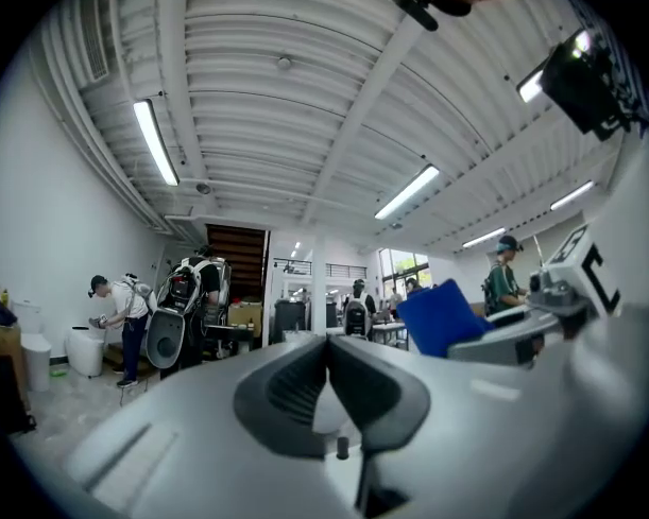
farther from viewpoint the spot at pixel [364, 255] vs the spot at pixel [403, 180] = the spot at pixel [364, 255]
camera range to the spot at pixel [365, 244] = 3.63 m
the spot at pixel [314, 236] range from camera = 3.16 m
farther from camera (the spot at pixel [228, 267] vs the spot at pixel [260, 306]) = the spot at pixel [228, 267]
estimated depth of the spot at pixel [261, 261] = 3.55 m
